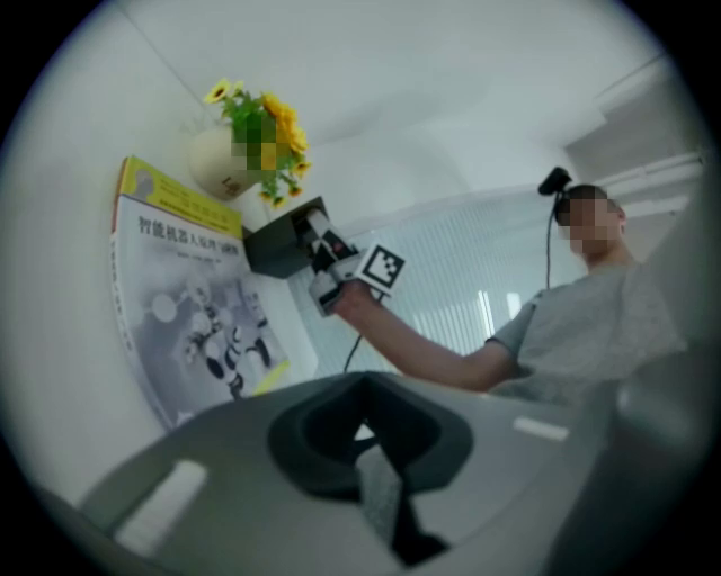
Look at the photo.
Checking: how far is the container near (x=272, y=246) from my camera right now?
10.1 in
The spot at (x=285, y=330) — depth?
13.0 in
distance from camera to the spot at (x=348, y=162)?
17.1 in
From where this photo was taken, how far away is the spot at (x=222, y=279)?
6.7 in
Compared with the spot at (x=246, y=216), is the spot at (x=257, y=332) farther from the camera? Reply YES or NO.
NO
